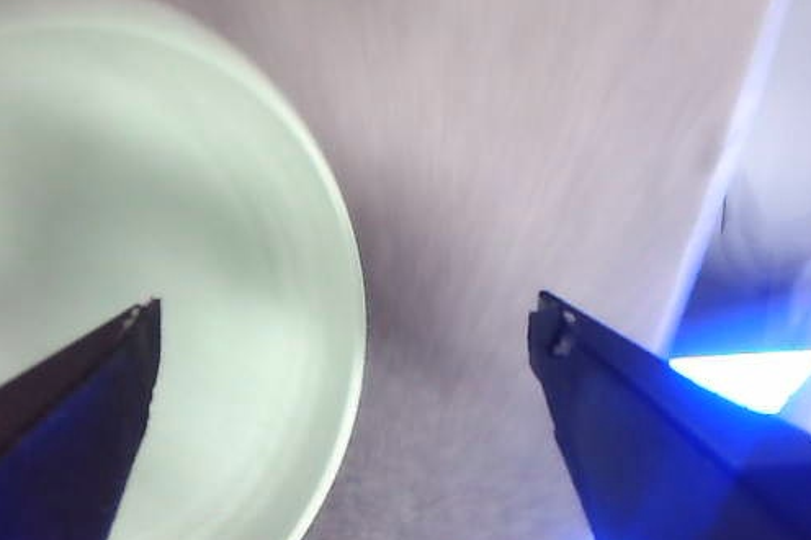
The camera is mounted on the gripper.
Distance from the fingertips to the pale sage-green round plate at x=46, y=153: 15.8 centimeters.
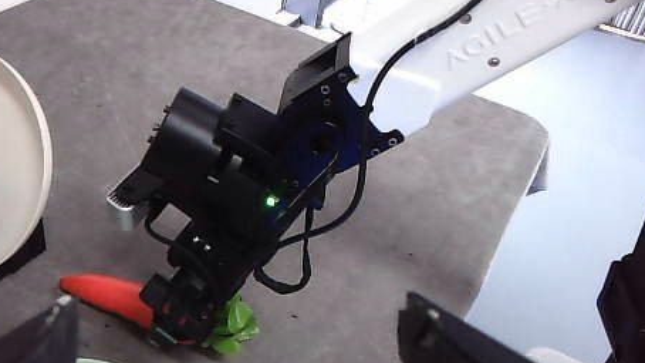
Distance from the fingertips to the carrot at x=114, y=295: 44.2 centimeters.
